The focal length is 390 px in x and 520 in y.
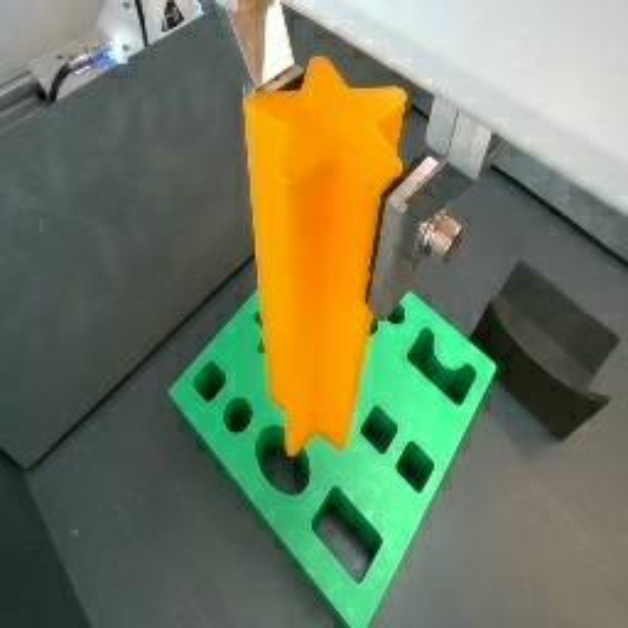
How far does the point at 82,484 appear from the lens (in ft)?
1.226

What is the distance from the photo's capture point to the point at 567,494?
0.373 m

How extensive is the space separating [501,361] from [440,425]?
0.351 ft

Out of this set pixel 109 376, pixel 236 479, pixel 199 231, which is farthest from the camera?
pixel 199 231

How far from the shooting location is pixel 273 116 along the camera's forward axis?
0.387 ft

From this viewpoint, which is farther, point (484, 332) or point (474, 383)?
point (484, 332)

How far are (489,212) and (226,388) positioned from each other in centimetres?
40.3

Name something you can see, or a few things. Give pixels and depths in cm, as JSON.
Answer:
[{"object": "green block", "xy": [393, 455], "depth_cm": 33.7}]

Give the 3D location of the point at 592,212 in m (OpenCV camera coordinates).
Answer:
(0.394, -0.108, 0.524)

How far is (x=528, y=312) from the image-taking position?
1.469 feet

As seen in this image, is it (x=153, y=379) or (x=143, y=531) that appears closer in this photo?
(x=143, y=531)

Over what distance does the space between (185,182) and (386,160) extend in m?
0.363

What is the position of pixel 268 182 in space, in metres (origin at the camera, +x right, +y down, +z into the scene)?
(-0.013, -0.034, 0.129)

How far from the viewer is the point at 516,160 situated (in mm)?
573

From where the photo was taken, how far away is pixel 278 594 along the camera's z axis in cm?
33.6

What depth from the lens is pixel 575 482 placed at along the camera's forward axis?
37.8 centimetres

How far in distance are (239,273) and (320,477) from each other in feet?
0.765

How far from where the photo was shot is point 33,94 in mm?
660
